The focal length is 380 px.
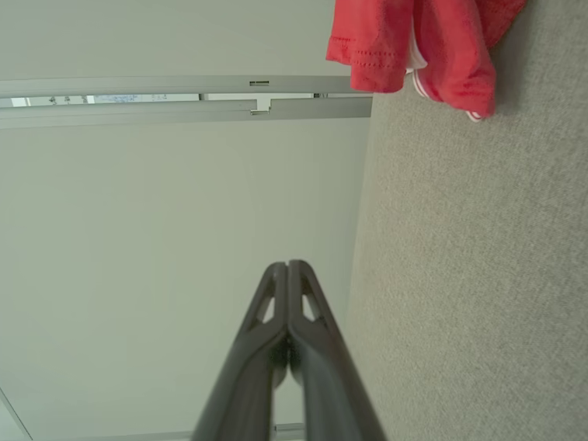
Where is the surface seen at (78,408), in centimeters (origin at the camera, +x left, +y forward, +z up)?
(64.0, 107.3, -55.9)

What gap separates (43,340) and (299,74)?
90.7cm

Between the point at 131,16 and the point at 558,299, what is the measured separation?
2.317 ft

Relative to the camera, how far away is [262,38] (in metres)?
0.668

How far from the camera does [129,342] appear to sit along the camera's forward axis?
0.971m

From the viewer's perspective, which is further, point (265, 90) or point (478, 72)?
point (265, 90)

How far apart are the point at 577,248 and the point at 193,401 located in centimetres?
115.1

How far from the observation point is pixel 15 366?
0.975 meters

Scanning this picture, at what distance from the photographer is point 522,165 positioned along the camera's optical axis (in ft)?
0.614

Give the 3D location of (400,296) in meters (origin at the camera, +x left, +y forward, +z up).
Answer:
(-0.092, 0.334, -0.066)

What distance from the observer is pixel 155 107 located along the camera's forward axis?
2.314 ft

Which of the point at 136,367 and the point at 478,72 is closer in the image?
the point at 478,72

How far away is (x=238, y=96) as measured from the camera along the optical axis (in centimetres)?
71.8

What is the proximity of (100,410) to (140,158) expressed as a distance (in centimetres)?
81.6

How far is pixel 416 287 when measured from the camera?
0.300m

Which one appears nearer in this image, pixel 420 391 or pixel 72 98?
pixel 420 391

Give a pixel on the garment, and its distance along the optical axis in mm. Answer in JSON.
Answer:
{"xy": [423, 26], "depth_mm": 191}

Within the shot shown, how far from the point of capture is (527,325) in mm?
187
